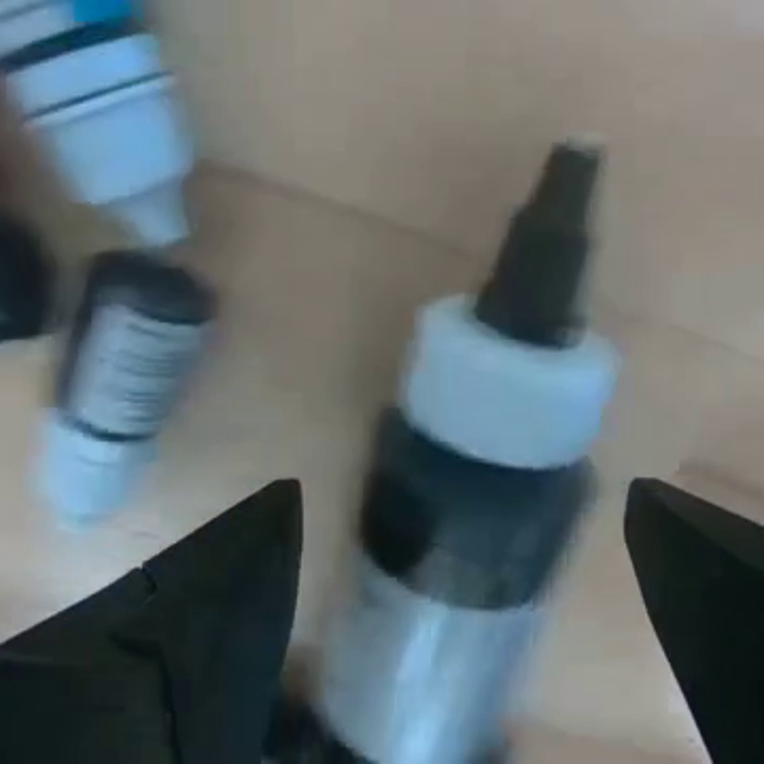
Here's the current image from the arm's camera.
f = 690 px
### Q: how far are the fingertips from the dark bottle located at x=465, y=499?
1.4 centimetres

